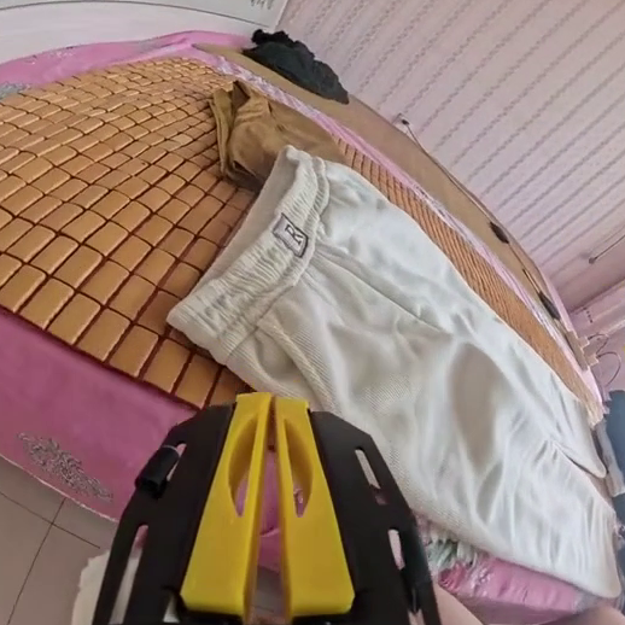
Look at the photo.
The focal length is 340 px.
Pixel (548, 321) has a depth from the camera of 1.29 m.
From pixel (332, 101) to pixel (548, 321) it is 1.26 m.
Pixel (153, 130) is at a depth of 0.42 m.
